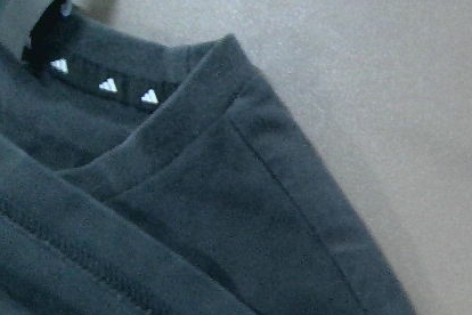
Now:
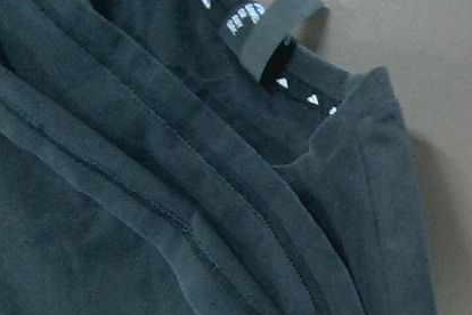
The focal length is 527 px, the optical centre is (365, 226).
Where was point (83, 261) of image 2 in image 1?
out of view
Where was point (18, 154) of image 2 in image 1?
out of view
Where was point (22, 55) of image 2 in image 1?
out of view
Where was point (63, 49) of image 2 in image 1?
out of view
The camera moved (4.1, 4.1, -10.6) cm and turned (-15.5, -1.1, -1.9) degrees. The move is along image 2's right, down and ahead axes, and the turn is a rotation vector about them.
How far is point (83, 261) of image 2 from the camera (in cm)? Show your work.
Same point in image 1: out of view, so can't triangulate
Estimated depth ~ 26.8 cm
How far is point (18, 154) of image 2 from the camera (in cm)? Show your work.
Same point in image 1: out of view, so can't triangulate
Estimated depth ~ 27.0 cm
